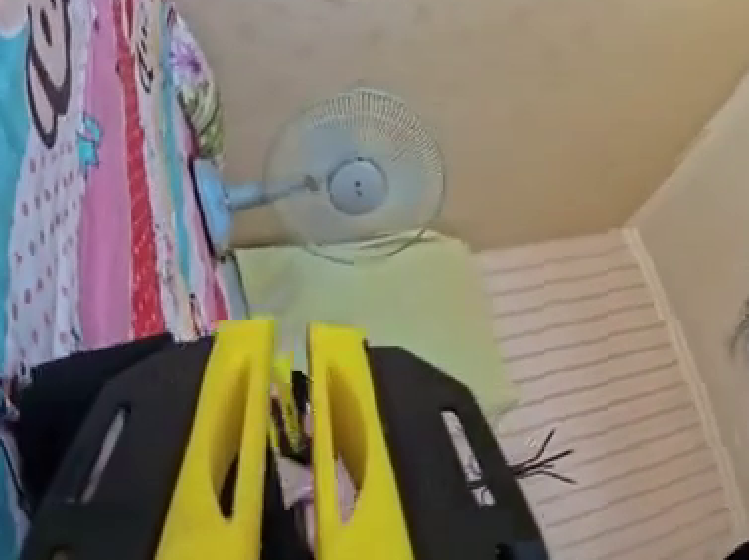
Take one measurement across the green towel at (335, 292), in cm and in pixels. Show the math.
Real span ≈ 125.7 cm
Opposite edges: (239, 266), (493, 335)
Span in pixels = sqrt((493 - 239)^2 + (335 - 266)^2) = 263 px
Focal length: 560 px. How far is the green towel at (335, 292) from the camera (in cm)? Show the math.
Distance = focal length * real span / span in pixels = 560 * 125.7 / 263 = 267.7 cm
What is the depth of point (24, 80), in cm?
28.8
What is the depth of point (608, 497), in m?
2.668
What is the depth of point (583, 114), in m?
2.065
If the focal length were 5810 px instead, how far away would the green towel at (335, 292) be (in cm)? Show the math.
Distance = focal length * real span / span in pixels = 5810 * 125.7 / 263 = 2776.9 cm
